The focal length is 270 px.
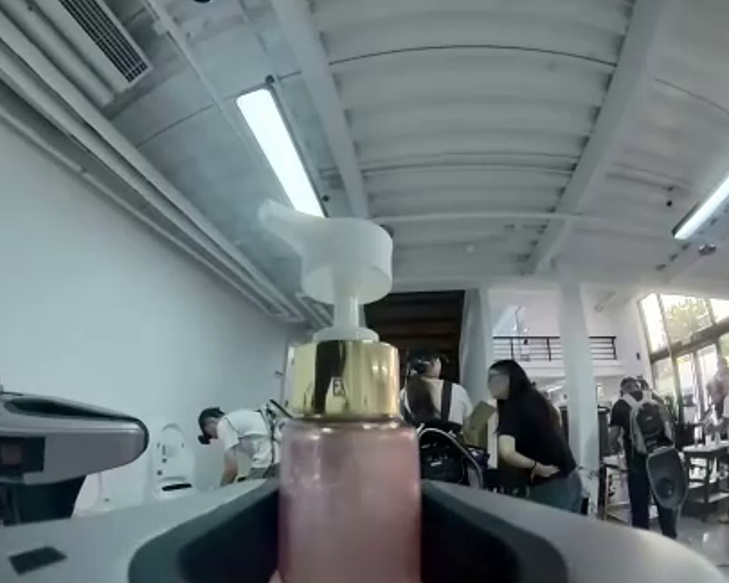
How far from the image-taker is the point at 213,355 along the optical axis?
261.9 centimetres

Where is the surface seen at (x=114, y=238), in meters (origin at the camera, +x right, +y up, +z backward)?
(-1.993, 0.529, -1.733)

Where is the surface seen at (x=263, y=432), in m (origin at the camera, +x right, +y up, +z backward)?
(-0.652, -0.896, -1.518)

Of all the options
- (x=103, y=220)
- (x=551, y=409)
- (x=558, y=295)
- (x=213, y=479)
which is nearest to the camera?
(x=551, y=409)

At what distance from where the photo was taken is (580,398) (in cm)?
219.7

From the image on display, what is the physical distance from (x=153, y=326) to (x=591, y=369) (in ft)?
13.870

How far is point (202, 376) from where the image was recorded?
2403mm

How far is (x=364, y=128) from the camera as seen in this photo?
1.770 m

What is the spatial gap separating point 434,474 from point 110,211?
113.56 inches

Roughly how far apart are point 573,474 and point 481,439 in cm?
144.7

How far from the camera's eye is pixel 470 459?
986mm

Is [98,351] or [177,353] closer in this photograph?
[98,351]

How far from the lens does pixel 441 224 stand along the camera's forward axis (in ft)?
8.481

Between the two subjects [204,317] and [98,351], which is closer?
[98,351]

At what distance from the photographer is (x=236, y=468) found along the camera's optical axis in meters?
1.420

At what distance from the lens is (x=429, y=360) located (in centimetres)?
137.9

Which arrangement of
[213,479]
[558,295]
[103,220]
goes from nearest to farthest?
[103,220], [213,479], [558,295]

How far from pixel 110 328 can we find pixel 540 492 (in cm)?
301.8

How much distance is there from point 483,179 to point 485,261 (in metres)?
1.118

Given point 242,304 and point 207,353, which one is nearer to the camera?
point 207,353

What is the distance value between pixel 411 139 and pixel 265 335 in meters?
3.057

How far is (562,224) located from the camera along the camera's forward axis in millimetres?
2134

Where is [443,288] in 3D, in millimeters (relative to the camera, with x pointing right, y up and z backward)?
(916, 45, -3135)
